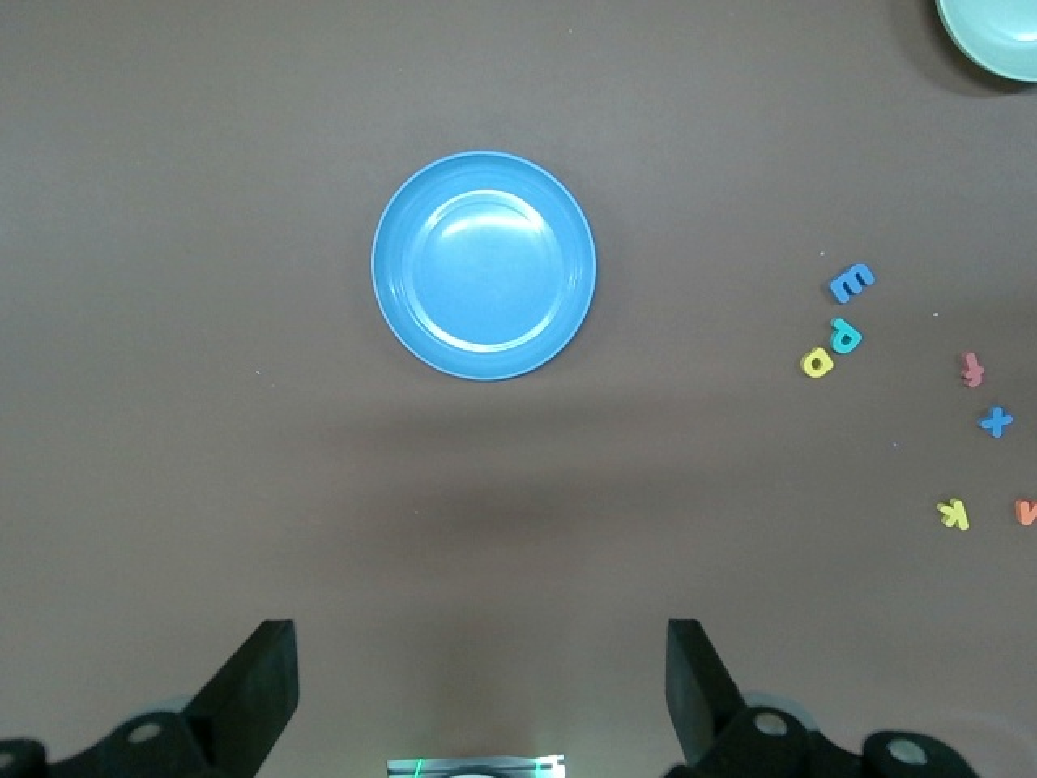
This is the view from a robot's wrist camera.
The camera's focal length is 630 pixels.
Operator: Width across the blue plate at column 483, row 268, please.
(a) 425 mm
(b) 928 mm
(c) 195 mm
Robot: c
